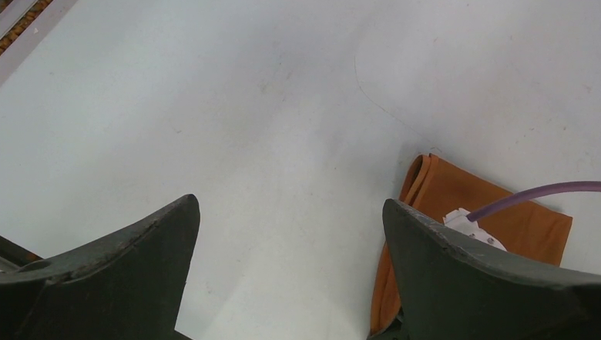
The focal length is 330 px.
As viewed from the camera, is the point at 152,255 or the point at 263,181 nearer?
the point at 152,255

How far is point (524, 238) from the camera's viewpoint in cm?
42.7

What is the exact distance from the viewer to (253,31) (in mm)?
327

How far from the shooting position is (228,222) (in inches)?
12.59

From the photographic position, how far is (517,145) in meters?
0.429

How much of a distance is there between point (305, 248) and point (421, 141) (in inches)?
7.16

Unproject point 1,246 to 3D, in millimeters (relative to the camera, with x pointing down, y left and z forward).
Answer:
(63, 246, 264)

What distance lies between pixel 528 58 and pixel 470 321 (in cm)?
47.6

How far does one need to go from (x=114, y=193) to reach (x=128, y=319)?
23.5 centimetres

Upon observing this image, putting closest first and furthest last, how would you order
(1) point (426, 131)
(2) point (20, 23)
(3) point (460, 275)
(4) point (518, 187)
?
(3) point (460, 275), (2) point (20, 23), (1) point (426, 131), (4) point (518, 187)

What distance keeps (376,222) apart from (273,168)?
13.1 centimetres

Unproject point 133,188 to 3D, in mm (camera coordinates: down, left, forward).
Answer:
(16, 151, 294)

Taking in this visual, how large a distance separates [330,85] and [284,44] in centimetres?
6.4

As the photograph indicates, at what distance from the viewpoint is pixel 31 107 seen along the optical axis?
27.0 cm

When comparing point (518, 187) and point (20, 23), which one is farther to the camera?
point (518, 187)

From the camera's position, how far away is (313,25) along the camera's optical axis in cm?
34.6

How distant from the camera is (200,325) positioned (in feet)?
1.024

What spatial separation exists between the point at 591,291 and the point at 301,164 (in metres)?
0.298

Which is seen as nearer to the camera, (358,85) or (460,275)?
(460,275)

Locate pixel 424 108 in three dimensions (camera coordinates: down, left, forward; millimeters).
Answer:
(-72, -144, 387)

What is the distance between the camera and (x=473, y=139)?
408mm

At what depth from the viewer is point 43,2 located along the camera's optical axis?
275mm

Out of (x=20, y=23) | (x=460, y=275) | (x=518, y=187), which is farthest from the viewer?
(x=518, y=187)
